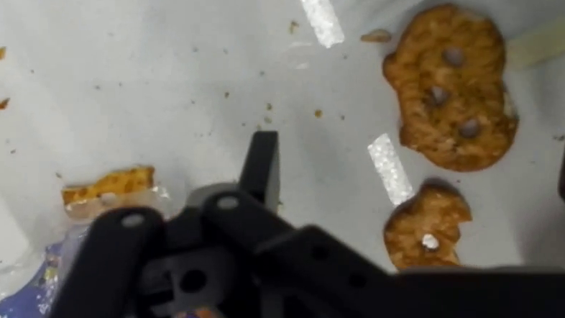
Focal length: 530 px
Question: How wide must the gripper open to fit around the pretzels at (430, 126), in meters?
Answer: 0.036 meters or so.

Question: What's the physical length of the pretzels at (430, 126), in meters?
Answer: Roughly 0.060 meters.

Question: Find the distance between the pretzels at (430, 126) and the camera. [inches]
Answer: Looks like 7.3 inches.

